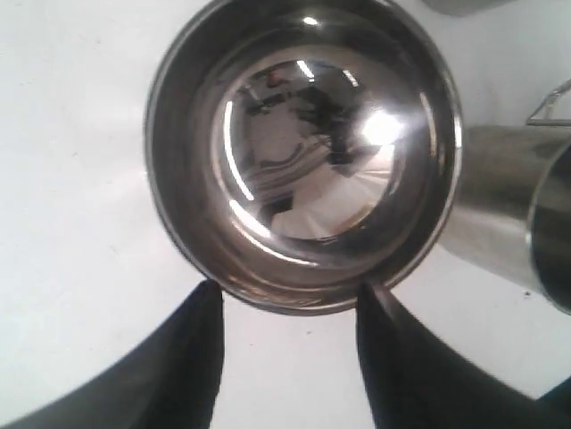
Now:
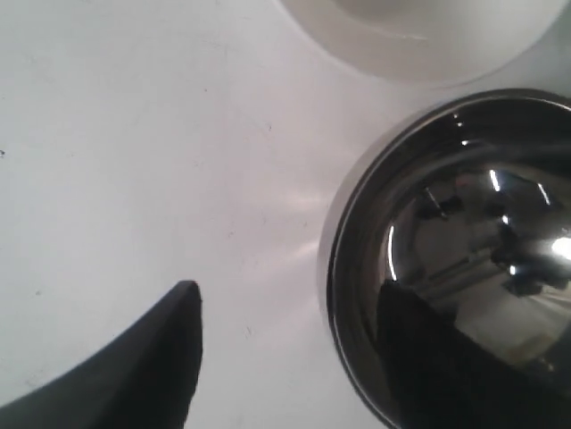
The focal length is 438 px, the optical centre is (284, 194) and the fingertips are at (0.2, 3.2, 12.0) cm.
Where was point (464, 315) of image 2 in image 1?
[303, 199]
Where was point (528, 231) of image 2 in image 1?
[343, 113]
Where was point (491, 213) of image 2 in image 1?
[309, 100]
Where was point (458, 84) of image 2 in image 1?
out of view
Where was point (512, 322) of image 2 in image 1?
[343, 199]
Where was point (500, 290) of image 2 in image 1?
[332, 173]
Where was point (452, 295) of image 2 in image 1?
[291, 183]
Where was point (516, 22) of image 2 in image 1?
out of view
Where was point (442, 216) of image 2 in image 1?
[263, 110]
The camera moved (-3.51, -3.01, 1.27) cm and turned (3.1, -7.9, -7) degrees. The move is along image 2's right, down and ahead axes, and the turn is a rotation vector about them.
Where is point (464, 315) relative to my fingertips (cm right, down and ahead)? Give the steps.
In image 1: (303, 199)
Lens distortion: small
Corrected for the turn = (303, 199) rotated by (-3.1, 7.9, 7) degrees = (362, 229)
Parallax in x = 362 - 464 = -102 px
Pixels from centre = 362 - 284 = 78 px
Depth = (focal length * move right - pixels from centre * move ahead) / parallax = (438 * (-3.51) - 78 * 1.27) / (-102) = (-1537.38 - 99.06) / (-102) = -1636.44 / (-102) = 16.0 cm
Right of the camera = (x - centre x) * depth / focal length = (464 - 284) * 16.0 / 438 = 6.6 cm
Down from the camera = (y - centre y) * depth / focal length = (315 - 194) * 16.0 / 438 = 4.4 cm
From the fingertips = (right, down, depth) - fingertips = (6.6, 4.4, 16.0) - (0.2, 3.2, 12.0) = (6.4, 1.2, 4.0) cm
Between the fingers? no
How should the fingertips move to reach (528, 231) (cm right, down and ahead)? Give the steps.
In image 1: (343, 113)
Lens distortion: small
Corrected for the turn = (343, 113) rotated by (-3.1, 7.9, 7) degrees = (413, 147)
Parallax in x = 413 - 528 = -115 px
Pixels from centre = 413 - 284 = 129 px
Depth = (focal length * move right - pixels from centre * move ahead) / parallax = (438 * (-3.51) - 129 * 1.27) / (-115) = (-1537.38 - 163.83) / (-115) = -1701.21 / (-115) = 14.8 cm
Right of the camera = (x - centre x) * depth / focal length = (528 - 284) * 14.8 / 438 = 8.2 cm
Down from the camera = (y - centre y) * depth / focal length = (231 - 194) * 14.8 / 438 = 1.3 cm
From the fingertips = (right, down, depth) - fingertips = (8.2, 1.3, 14.8) - (0.2, 3.2, 12.0) = (8.0, -1.9, 2.8) cm
Between the fingers? no
